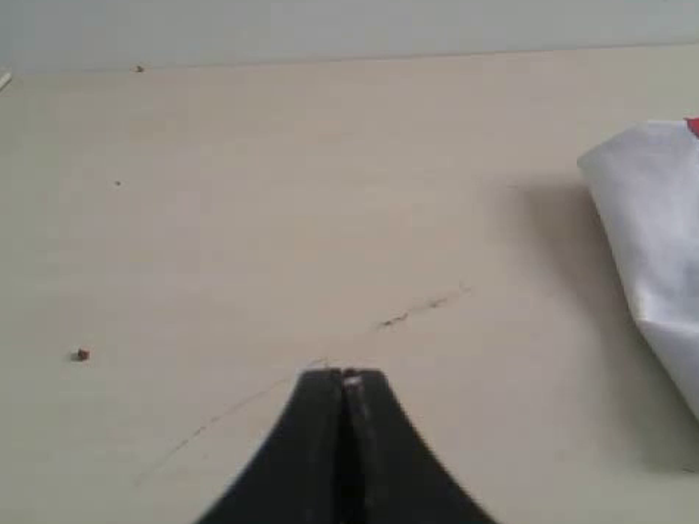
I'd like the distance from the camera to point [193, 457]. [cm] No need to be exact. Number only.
32

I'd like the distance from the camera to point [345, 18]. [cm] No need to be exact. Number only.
63

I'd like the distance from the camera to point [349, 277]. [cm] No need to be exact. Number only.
42

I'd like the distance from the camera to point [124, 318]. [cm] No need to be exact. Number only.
40

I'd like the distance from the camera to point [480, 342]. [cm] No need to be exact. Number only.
37

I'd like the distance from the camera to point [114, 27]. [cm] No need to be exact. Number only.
64

